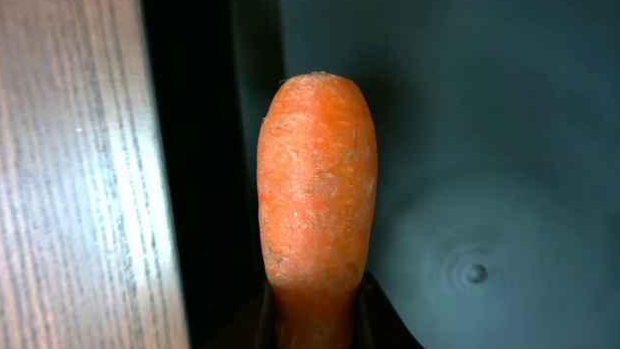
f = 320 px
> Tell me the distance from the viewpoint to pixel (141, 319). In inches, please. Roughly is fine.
Around 5 in.
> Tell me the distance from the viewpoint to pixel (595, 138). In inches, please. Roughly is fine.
Around 4 in.
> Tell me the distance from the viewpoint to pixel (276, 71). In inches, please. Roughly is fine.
Around 4 in.
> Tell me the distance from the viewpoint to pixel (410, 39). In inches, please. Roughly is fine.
Around 4 in.
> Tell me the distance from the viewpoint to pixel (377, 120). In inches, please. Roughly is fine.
Around 5 in.
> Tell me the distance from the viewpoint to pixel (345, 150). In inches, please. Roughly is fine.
Around 3 in.
